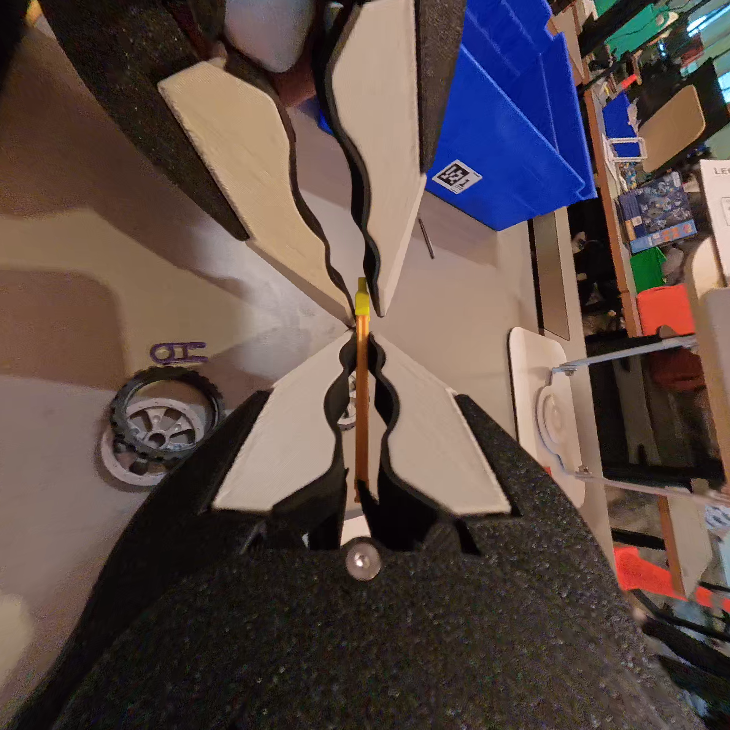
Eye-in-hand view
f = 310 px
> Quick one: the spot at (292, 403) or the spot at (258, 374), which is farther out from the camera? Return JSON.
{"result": "spot at (258, 374)"}
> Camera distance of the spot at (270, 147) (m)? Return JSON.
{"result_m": 0.087}
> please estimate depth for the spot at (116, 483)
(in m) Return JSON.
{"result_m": 0.135}
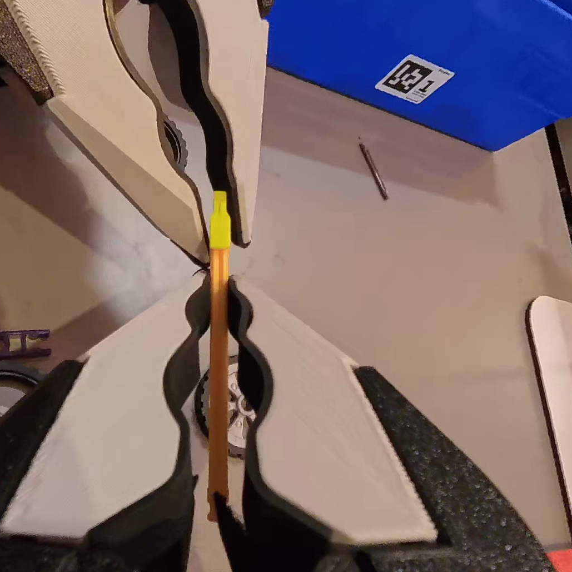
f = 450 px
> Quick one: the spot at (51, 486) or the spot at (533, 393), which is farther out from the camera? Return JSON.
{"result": "spot at (533, 393)"}
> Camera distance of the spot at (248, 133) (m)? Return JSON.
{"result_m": 0.137}
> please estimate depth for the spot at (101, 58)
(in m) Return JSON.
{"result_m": 0.110}
